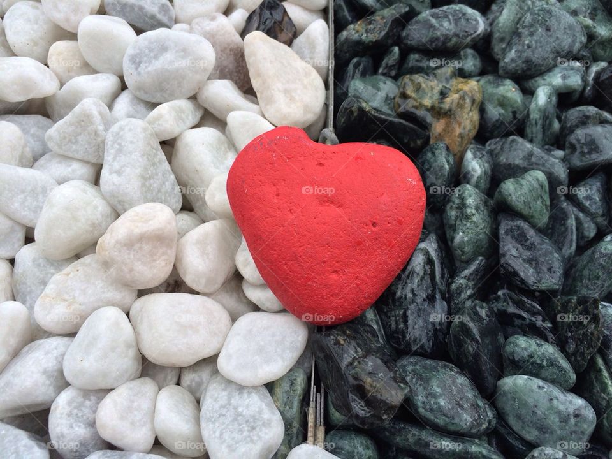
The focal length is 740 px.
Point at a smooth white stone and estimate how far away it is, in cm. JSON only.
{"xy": [80, 296], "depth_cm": 31.3}
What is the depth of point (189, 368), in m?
0.317
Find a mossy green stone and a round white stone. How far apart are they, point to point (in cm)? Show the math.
Mossy green stone: at (537, 361), depth ≈ 29.8 cm
Round white stone: at (178, 327), depth ≈ 30.4 cm
Offset across the image ≈ 14.6 cm
Depth offset = 30.4 - 29.8 = 0.6 cm
Total distance = √(offset across the image² + depth offset²) = √(14.6² + 0.6²) = 14.6 cm
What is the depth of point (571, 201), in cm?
34.4
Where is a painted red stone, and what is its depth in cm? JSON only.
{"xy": [325, 220], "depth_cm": 30.6}
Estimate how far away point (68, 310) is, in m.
0.311
